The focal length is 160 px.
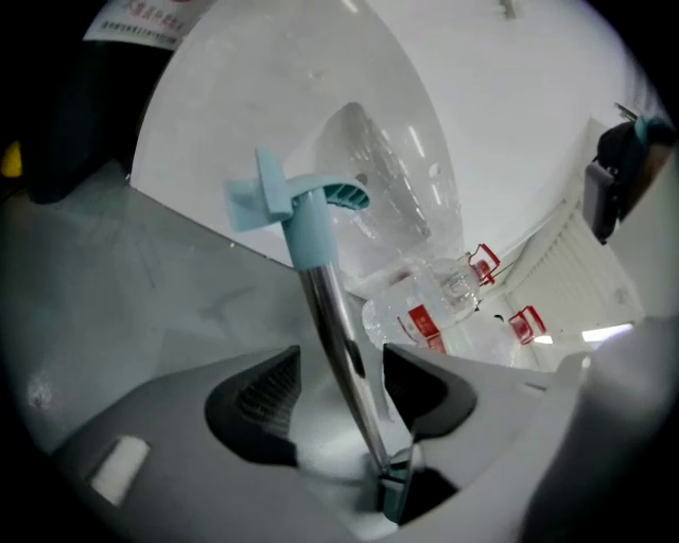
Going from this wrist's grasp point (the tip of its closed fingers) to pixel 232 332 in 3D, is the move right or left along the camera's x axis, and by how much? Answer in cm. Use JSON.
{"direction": "left", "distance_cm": 21.8}

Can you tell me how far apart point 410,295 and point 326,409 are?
17.05 inches

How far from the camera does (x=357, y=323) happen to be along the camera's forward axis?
0.615 metres

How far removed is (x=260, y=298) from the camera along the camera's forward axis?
0.358 meters

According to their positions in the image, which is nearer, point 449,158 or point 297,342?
point 449,158

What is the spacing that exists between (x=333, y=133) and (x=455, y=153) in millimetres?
299

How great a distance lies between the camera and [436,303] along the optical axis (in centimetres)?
47.5

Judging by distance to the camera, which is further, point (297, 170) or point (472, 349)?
point (472, 349)

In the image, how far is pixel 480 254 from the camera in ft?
1.583

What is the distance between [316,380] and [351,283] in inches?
15.06

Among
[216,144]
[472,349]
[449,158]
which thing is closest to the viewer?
[216,144]

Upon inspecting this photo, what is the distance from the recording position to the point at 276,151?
0.780 feet

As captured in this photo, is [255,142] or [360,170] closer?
[255,142]

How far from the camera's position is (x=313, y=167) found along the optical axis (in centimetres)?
27.7

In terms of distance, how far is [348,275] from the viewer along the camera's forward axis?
0.598 meters

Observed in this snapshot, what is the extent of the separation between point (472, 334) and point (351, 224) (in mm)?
482

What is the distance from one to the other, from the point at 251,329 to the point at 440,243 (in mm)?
626

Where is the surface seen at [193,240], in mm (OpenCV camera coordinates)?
(-328, -65, 279)

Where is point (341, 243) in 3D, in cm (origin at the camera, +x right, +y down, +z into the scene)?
(-0.3, -7.6, 46.5)

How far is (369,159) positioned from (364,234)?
0.212 metres

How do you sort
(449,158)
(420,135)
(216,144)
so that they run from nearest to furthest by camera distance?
(216,144)
(420,135)
(449,158)

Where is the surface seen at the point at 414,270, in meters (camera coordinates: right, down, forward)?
(0.294, 0.007, 0.623)

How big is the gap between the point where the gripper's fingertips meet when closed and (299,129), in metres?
0.315

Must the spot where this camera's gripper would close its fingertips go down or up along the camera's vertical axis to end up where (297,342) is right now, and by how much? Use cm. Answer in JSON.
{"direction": "down", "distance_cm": 12.7}

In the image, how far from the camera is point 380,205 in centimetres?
37.9

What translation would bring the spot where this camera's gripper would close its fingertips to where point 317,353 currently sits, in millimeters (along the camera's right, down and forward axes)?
(-72, 171, 287)

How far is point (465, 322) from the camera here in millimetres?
432
